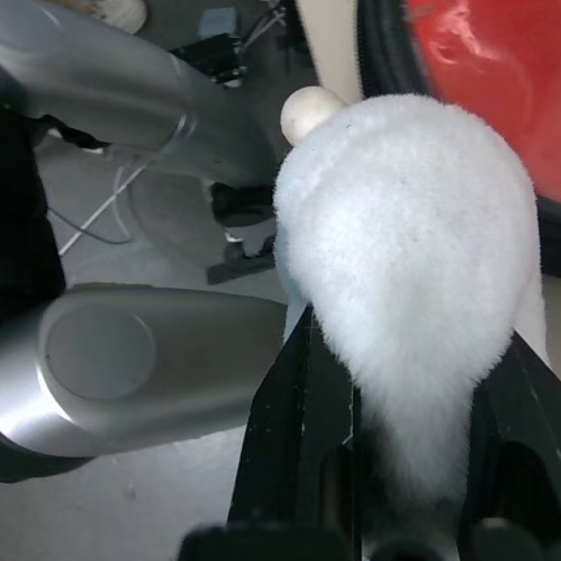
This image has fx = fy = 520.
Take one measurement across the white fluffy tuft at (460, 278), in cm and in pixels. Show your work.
Real span ≈ 3.3 cm
Edge pixels: (327, 339), (538, 243)
Span in the image = √((538 - 327)² + (339 - 243)²) = 232 px
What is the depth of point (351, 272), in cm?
6.5
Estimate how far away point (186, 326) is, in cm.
32.6
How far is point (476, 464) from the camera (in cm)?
6.4
